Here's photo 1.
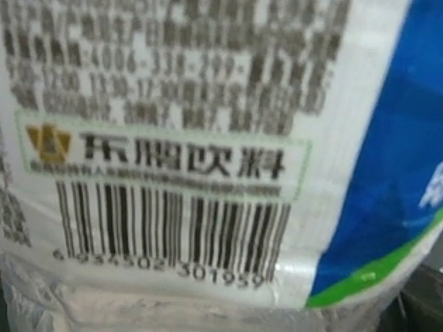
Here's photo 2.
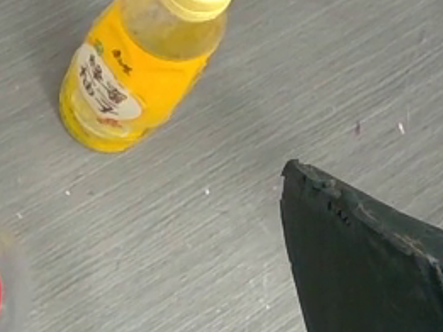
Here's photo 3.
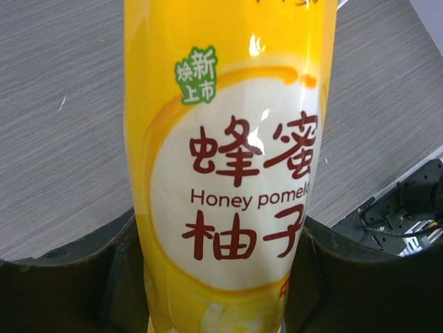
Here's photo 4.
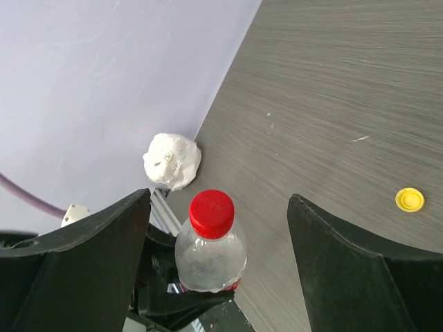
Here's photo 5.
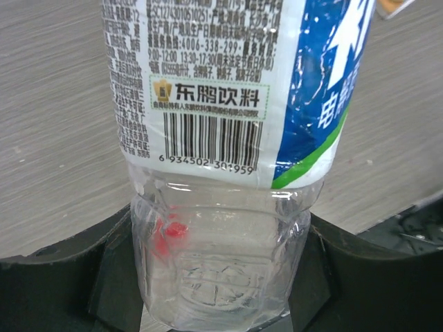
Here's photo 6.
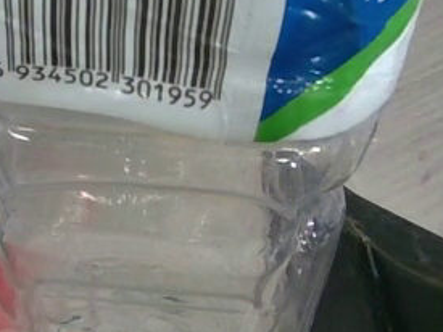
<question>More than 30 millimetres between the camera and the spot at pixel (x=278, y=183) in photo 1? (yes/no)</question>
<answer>Yes</answer>
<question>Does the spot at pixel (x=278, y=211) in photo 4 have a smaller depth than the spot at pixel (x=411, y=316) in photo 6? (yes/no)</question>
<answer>No</answer>
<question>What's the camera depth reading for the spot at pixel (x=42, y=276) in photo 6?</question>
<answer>85 millimetres</answer>
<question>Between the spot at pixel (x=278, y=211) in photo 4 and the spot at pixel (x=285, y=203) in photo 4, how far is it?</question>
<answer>19 millimetres</answer>
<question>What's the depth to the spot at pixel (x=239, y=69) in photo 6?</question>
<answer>65 millimetres</answer>
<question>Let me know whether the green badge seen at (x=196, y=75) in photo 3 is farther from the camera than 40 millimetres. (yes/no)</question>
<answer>Yes</answer>
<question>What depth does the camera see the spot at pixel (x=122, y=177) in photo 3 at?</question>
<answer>398 millimetres</answer>
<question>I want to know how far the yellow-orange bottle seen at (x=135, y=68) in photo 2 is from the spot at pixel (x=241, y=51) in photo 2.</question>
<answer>202 millimetres</answer>
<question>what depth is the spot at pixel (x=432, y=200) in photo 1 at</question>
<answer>69 millimetres</answer>
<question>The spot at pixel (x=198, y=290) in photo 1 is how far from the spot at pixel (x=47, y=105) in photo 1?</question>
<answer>35 millimetres</answer>
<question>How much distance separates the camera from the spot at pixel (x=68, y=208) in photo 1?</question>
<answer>70 millimetres</answer>
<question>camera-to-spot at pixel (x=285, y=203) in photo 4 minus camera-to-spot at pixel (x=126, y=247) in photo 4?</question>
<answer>381 millimetres</answer>
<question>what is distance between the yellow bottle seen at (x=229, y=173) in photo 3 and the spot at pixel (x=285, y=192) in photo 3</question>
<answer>17 millimetres</answer>
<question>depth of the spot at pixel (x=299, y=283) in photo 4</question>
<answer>436 millimetres</answer>
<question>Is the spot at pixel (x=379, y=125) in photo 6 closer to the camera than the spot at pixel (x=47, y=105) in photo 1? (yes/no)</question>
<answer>No</answer>
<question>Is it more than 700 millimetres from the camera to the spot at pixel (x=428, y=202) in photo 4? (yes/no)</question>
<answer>No</answer>
